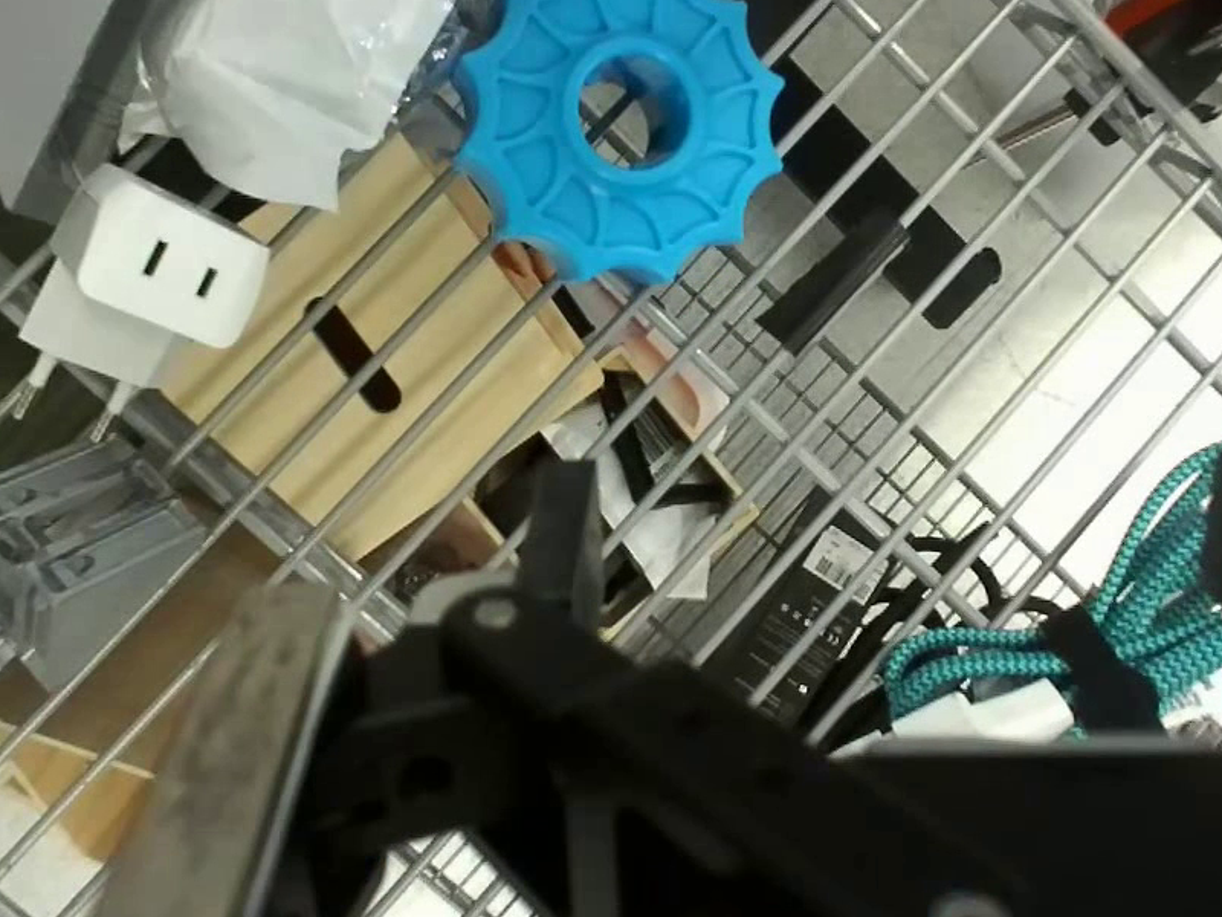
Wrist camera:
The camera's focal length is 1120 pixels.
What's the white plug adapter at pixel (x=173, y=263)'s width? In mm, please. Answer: roughly 30 mm
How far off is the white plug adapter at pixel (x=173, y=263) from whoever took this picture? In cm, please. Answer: Maybe 26.2 cm.
